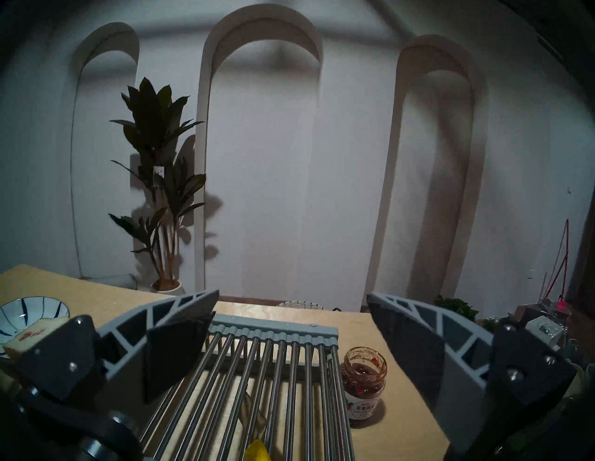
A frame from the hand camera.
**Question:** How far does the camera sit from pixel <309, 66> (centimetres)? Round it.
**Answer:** Around 150 centimetres.

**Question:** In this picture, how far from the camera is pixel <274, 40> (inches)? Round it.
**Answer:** 57 inches from the camera.

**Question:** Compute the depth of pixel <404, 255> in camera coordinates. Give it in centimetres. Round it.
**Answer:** It's 183 centimetres away.

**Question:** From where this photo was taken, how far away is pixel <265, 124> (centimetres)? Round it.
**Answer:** 159 centimetres from the camera.

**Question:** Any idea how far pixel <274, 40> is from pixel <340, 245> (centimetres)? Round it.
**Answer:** Around 156 centimetres.

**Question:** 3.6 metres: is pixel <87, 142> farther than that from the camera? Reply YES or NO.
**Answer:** NO

